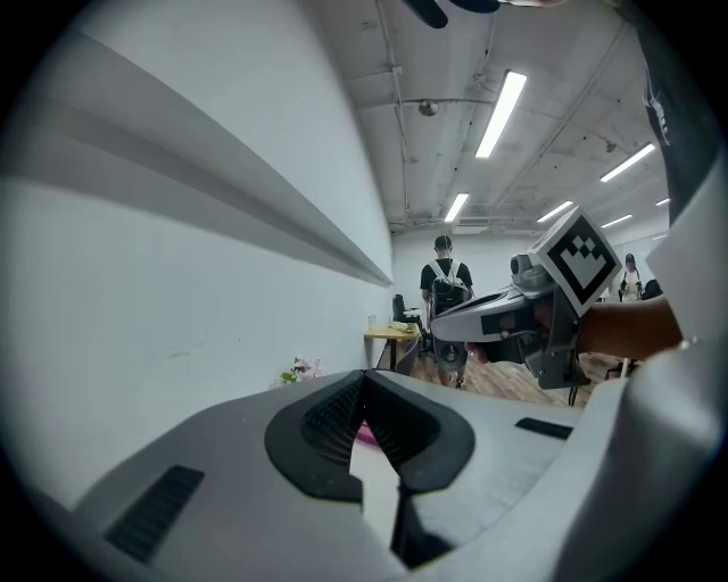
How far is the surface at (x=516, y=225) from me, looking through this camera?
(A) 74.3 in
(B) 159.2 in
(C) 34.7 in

(B) 159.2 in

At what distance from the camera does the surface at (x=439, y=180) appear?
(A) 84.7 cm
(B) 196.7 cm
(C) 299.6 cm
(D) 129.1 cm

(C) 299.6 cm

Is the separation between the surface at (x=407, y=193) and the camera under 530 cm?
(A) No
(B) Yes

(B) Yes

